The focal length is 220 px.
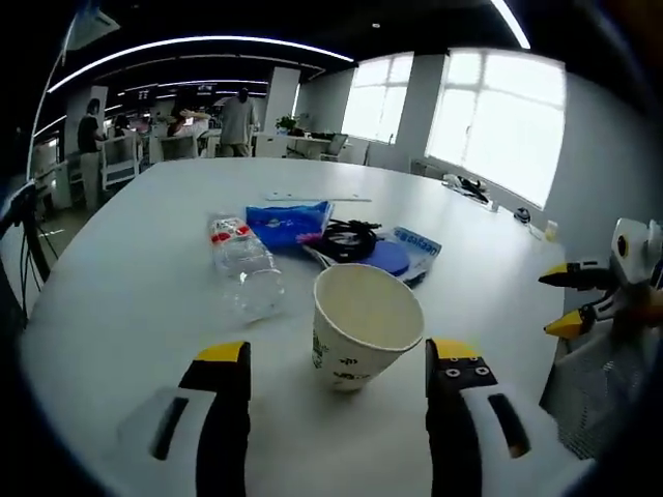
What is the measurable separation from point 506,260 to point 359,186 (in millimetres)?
515

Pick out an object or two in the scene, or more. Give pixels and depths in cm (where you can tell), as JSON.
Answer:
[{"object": "blue tissue pack", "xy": [287, 222], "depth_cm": 31.4}, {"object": "black cable coil", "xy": [347, 240]}, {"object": "white paper cup", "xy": [363, 323], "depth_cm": 15.6}, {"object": "clear plastic bottle", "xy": [244, 271]}, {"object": "white table", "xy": [135, 290]}, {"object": "plastic bag", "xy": [402, 254], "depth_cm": 33.4}]

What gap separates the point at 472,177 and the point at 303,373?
2.74 m

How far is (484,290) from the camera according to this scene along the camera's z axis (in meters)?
0.31

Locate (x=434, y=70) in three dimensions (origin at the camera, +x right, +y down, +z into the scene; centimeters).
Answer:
(140.5, -256.4, 217.8)

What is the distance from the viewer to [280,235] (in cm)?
29.1

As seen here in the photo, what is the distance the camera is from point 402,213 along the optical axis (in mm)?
552

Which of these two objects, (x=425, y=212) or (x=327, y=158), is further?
(x=327, y=158)

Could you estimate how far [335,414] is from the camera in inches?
4.96

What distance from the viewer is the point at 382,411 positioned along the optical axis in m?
0.13

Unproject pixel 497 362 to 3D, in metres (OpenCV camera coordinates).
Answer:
(0.185, 0.135, 0.176)

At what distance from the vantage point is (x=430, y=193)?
3.047ft

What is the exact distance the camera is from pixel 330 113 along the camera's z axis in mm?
4610

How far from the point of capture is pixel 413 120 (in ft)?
9.08

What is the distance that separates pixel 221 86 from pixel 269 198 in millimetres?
6208

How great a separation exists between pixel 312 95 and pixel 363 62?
2.19m

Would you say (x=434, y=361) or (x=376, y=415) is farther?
(x=376, y=415)

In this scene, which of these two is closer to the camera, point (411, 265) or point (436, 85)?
point (411, 265)
